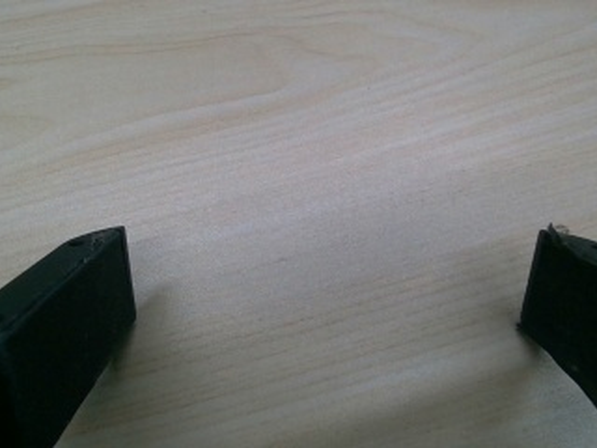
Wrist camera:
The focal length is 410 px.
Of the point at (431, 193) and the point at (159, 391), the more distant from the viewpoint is the point at (431, 193).
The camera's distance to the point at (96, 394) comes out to 8.8 centimetres.
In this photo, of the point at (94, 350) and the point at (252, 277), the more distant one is the point at (252, 277).
